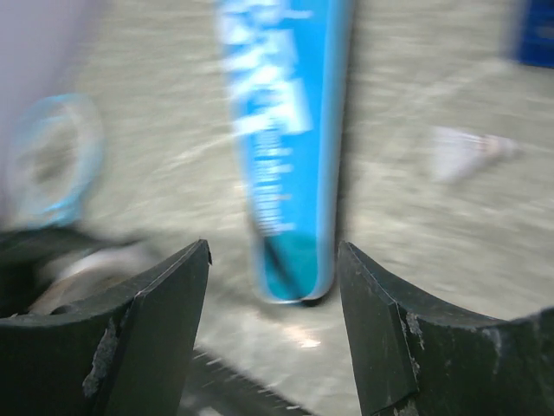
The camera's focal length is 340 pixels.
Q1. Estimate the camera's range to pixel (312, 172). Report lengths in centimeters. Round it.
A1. 42

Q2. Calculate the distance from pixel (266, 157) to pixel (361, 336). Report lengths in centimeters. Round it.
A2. 38

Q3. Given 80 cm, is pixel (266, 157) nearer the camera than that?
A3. Yes.

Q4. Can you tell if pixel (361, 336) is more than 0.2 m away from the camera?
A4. No.

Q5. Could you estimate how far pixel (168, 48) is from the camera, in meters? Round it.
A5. 0.61

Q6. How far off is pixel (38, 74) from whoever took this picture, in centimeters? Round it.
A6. 70

